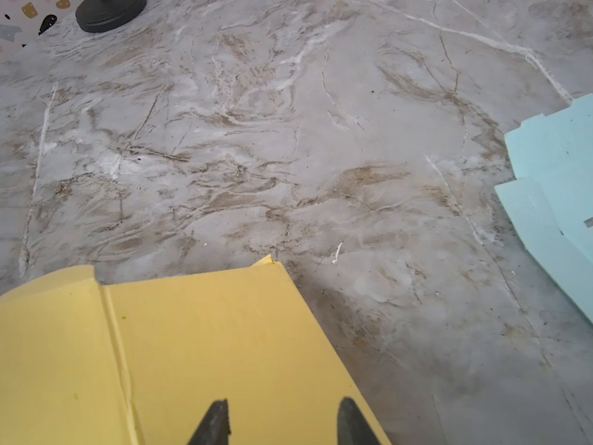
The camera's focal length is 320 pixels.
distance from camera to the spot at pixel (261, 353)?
14.5 centimeters
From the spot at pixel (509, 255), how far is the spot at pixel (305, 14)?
37.7 centimeters
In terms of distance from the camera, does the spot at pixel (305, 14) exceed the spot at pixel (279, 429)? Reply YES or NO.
YES
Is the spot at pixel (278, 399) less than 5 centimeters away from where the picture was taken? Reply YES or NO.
NO
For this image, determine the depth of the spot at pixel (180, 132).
34.5 centimeters
